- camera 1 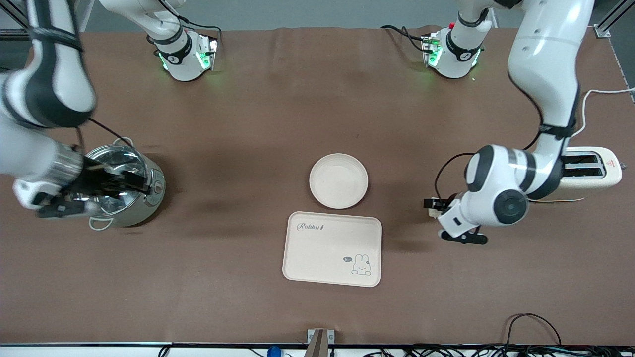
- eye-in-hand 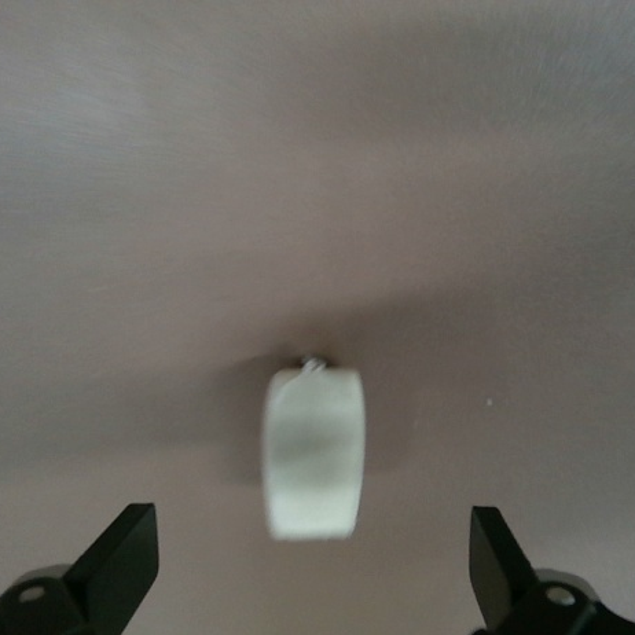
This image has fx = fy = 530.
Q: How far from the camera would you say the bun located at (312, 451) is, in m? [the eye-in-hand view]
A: 0.193 m
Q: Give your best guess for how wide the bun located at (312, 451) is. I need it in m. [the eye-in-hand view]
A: 0.038 m
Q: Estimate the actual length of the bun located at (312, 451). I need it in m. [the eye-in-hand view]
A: 0.072 m
